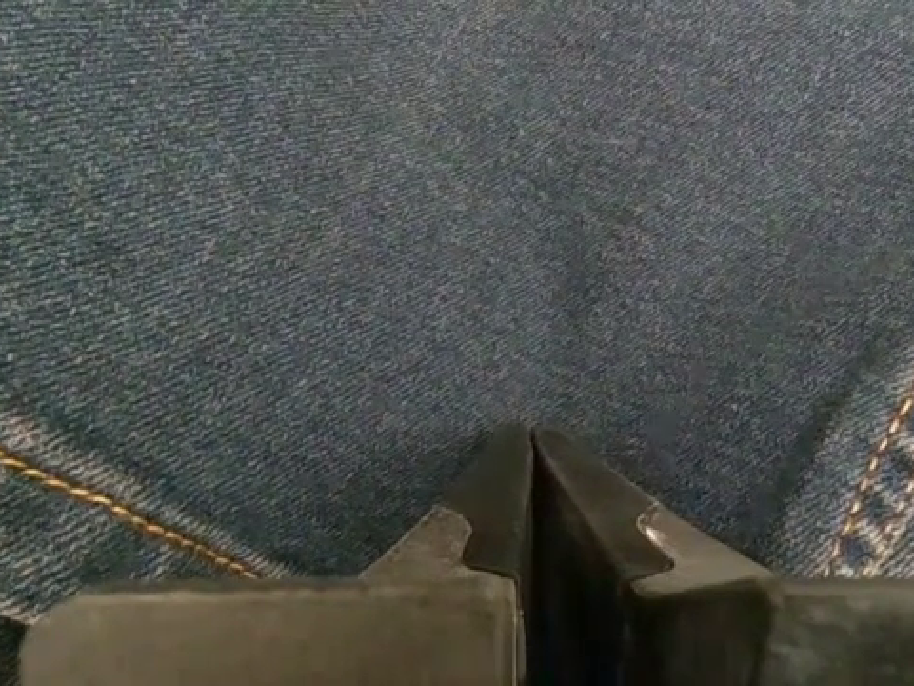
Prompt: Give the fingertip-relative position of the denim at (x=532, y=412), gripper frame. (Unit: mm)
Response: right 1; up 9; back 0

